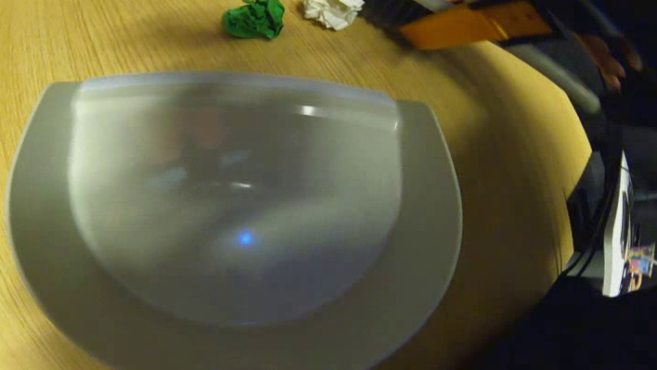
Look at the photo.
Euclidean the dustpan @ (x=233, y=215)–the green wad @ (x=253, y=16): 19.9 centimeters
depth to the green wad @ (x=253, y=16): 21.6 centimeters
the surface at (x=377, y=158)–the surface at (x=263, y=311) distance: 11.9 centimeters
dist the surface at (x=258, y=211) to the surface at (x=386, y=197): 7.6 centimeters
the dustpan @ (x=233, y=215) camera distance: 15.3 centimeters
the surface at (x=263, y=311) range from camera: 13.6 centimeters
